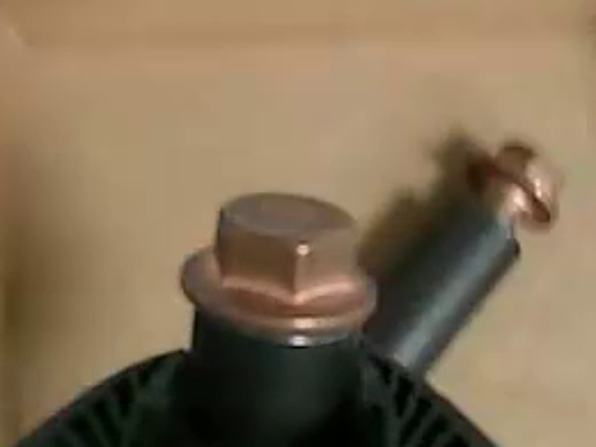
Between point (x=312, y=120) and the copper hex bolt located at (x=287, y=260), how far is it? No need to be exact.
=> ~121 millimetres.
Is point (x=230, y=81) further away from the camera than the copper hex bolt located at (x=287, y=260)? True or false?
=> True.
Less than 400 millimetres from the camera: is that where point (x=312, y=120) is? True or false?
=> True.
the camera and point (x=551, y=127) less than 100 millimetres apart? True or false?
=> False.
